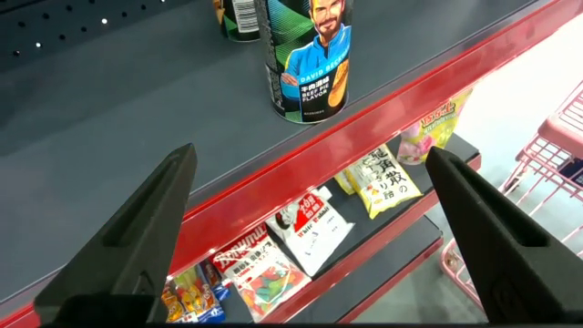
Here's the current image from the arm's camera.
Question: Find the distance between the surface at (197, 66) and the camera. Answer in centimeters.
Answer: 30.9 cm

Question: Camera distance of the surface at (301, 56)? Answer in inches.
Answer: 7.4 in

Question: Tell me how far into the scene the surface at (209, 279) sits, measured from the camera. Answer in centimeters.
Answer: 57.1 cm

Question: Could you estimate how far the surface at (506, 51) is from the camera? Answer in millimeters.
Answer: 323 mm

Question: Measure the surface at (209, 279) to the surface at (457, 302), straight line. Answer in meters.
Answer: 0.875 m

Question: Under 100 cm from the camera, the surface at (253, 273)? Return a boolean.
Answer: true

